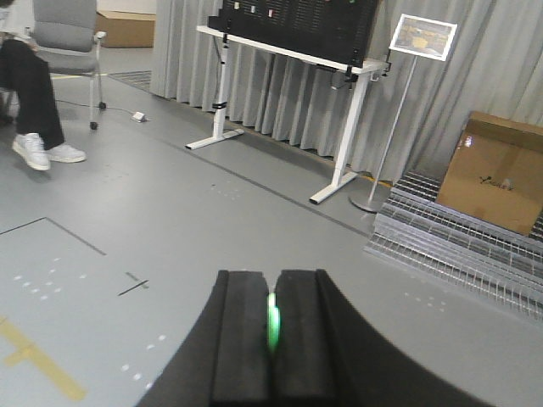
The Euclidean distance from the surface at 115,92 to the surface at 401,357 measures 4.22m.
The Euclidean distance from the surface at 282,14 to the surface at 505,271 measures 1.81m.
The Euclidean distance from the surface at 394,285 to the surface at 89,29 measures 2.78m.
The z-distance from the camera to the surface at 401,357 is 0.08m.
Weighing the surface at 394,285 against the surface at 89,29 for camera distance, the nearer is the surface at 394,285.
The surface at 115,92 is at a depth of 3.93m.
